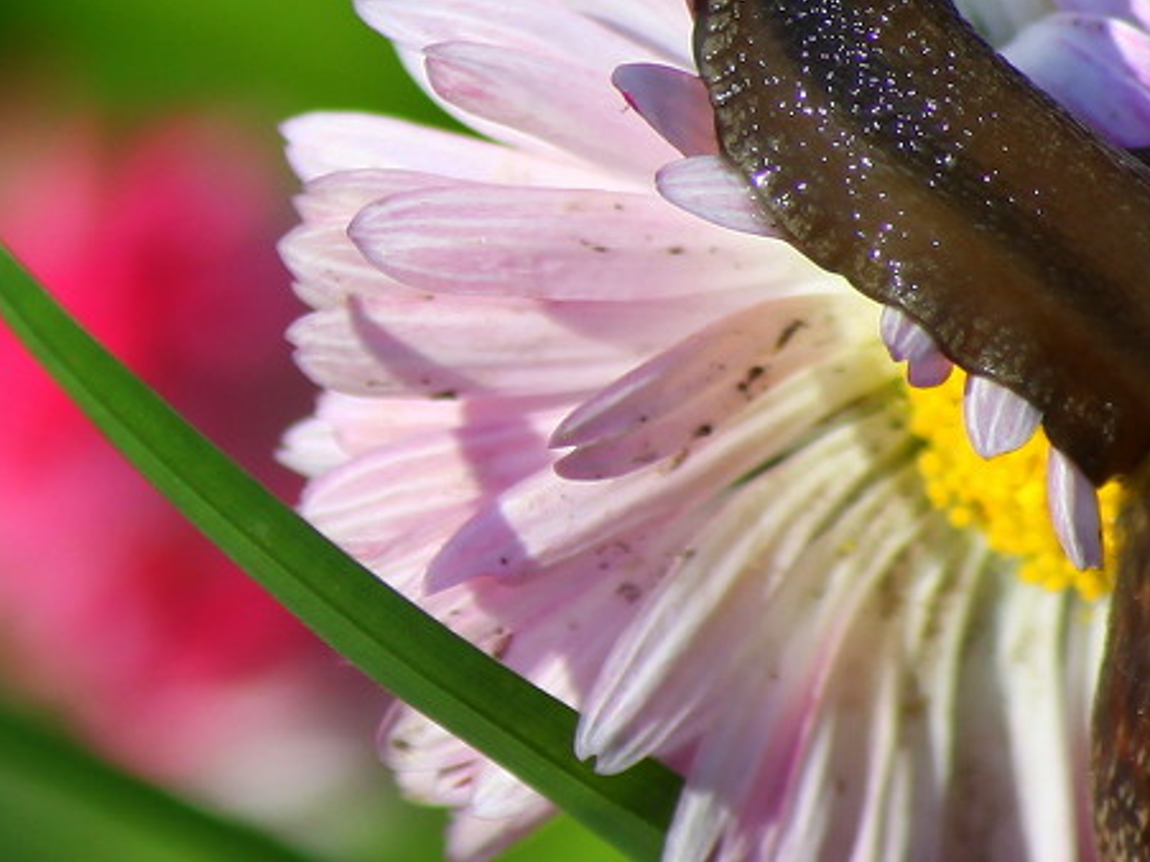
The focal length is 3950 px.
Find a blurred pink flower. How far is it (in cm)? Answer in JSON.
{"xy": [67, 490], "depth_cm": 17.3}
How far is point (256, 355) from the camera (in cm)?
17.1
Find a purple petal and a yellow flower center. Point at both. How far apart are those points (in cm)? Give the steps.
Purple petal: at (559, 248), depth ≈ 10.8 cm
Yellow flower center: at (1000, 493), depth ≈ 11.4 cm
Difference across the image ≈ 1.4 cm
Depth difference = 11.4 - 10.8 = 0.6 cm
Total distance = √(difference across the image² + depth difference²) = √(1.4² + 0.6²) = 1.5 cm
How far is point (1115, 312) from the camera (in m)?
0.11
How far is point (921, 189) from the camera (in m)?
0.11
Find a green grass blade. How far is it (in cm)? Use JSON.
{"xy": [322, 572], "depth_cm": 10.2}
